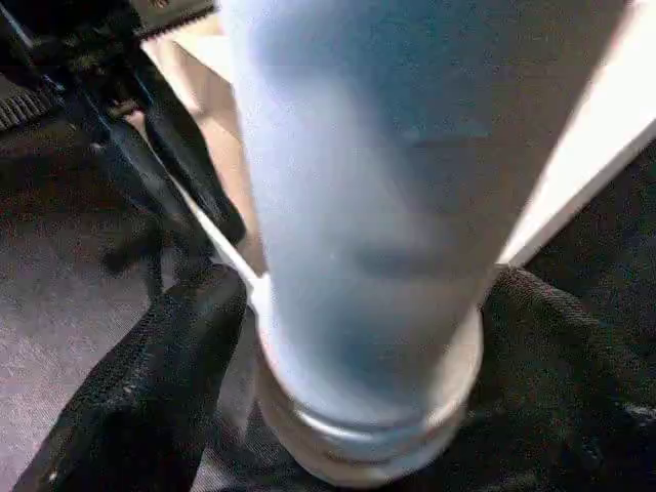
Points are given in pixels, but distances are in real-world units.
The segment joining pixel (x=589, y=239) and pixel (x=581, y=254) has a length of 1.2cm.
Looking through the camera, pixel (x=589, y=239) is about 19.4cm away.
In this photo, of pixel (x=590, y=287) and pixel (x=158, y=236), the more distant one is pixel (x=158, y=236).
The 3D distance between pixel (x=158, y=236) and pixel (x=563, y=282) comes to 19.9cm.
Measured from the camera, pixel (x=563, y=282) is 17.9cm away.
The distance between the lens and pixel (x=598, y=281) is 18.0cm.
